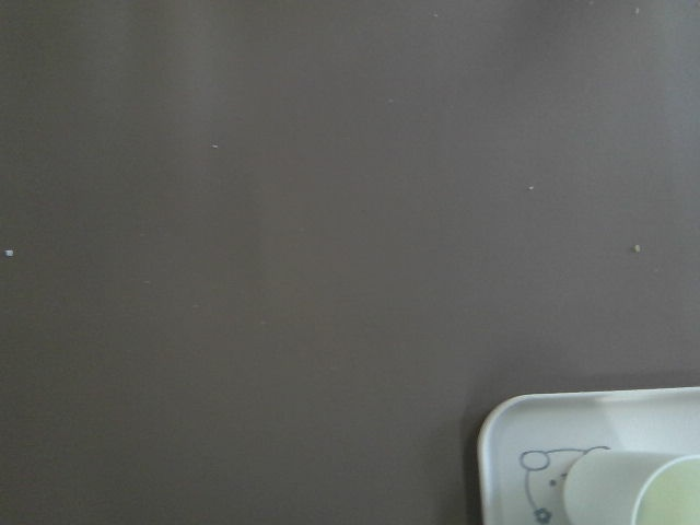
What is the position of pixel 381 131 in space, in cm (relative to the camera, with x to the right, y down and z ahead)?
(2.0, -8.7, 33.1)

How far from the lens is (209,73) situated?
32.5 centimetres

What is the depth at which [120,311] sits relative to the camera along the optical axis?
30.5 cm

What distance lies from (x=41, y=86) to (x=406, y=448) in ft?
1.043

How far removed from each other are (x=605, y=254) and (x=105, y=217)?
31.9 cm

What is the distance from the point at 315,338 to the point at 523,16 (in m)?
0.259

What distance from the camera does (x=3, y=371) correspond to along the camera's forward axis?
0.970 ft

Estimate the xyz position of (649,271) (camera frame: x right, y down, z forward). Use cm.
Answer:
(19.8, 0.4, 33.6)

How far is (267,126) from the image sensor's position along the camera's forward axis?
32.5 cm

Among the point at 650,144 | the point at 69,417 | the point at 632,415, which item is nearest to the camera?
the point at 69,417

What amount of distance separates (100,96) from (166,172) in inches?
2.51

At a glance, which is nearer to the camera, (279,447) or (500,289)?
(279,447)

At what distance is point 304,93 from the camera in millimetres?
329

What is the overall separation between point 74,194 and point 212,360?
13.2cm

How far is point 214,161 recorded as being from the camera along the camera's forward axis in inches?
12.57

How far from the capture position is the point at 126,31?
0.323m

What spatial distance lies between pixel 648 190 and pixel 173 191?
312 millimetres

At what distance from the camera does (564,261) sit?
0.332 metres

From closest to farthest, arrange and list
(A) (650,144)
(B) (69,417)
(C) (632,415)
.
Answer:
(B) (69,417) < (C) (632,415) < (A) (650,144)

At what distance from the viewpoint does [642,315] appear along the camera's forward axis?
33.3cm

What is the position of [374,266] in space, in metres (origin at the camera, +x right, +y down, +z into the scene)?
(0.015, 0.001, 0.321)

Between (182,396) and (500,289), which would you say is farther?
(500,289)

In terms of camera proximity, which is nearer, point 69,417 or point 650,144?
point 69,417
